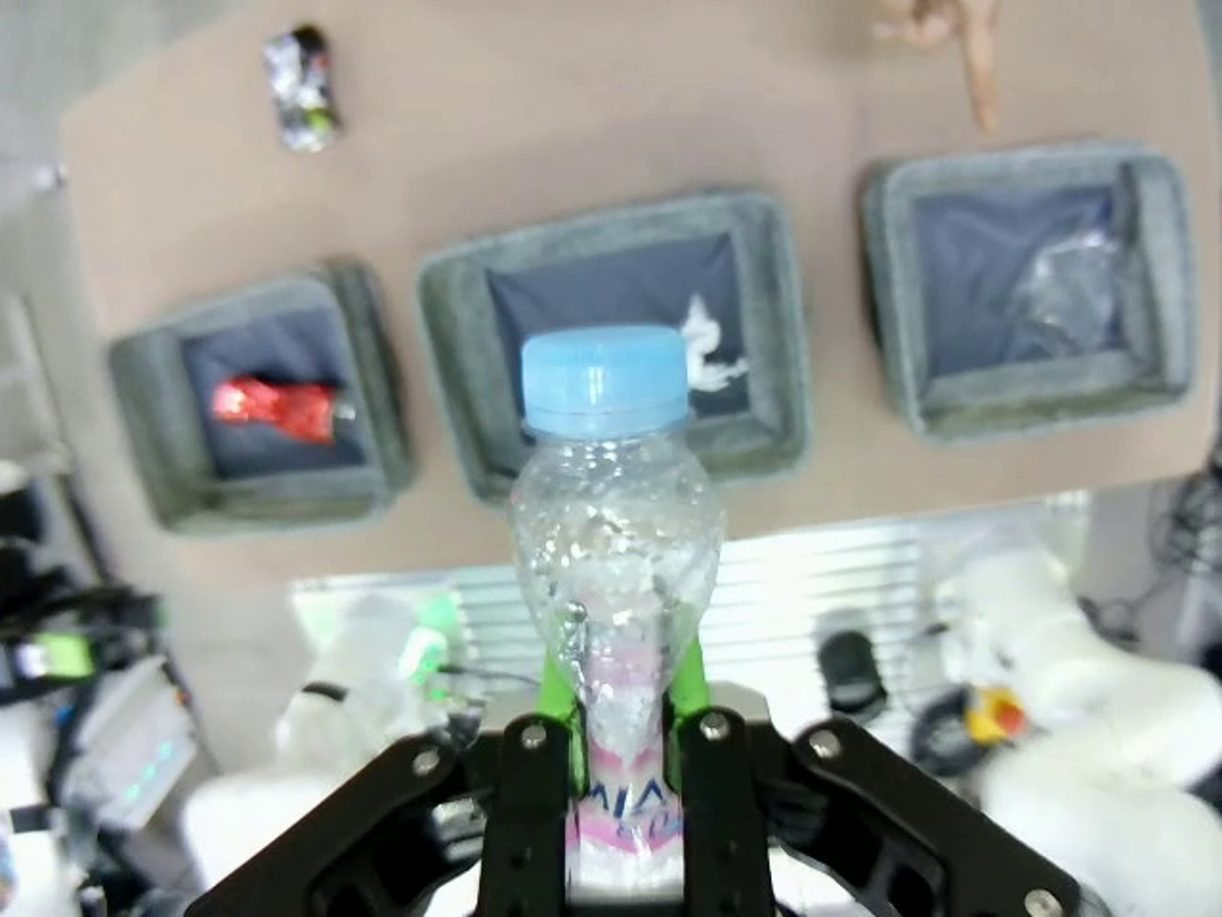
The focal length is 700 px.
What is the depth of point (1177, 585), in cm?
151.9
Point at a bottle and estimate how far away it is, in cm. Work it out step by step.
Position in the image: (617, 520)
Edge pixels: (537, 621), (709, 595)
Size in pixels = √((709 - 537)² + (621 - 595)²) = 174 px
True size ≈ 3.0 cm
Distance from the camera = focal length × true size / size in pixels = 700 × 3.0 / 174 = 12.1 cm
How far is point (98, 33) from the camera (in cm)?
120.7
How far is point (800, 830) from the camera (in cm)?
9.9
